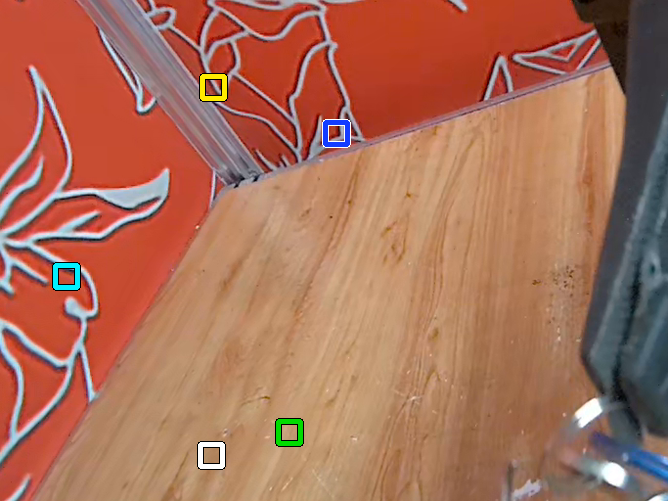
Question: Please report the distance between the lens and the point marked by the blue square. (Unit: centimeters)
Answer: 82.4

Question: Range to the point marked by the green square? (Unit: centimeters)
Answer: 48.6

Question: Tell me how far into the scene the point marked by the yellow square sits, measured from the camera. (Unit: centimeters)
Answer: 83.3

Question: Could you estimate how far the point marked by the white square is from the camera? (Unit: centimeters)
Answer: 51.7

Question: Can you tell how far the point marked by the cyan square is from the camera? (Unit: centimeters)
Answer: 70.4

